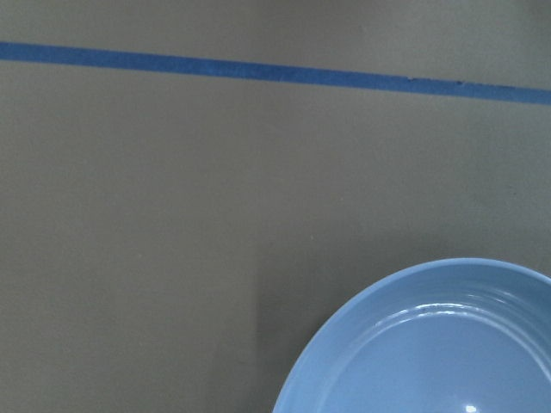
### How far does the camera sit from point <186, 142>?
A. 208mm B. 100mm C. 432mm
A

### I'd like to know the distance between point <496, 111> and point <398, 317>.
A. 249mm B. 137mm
B

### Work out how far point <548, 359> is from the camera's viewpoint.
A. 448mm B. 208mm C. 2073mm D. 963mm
B

